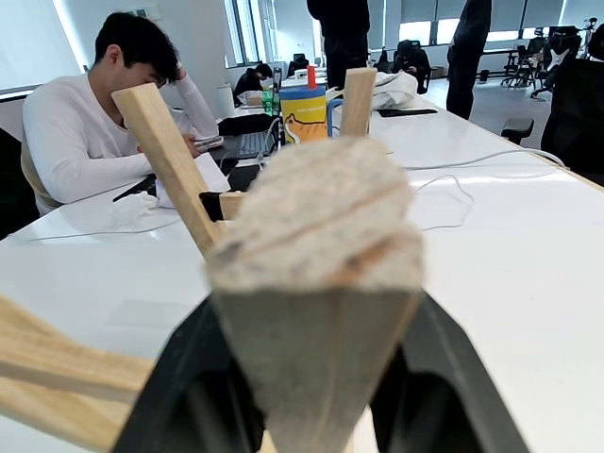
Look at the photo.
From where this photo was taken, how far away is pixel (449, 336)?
It's about 6.2 cm away.

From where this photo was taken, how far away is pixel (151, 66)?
It's about 87.4 cm away.

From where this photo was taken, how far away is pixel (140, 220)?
It's about 57.8 cm away.

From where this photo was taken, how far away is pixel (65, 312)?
It's about 36.7 cm away.

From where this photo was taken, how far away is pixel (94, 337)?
It's about 32.7 cm away.

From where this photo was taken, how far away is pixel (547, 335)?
It's about 27.4 cm away.

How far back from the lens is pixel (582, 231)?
Roughly 40.9 cm.

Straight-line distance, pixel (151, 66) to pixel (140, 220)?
approx 58.8 cm

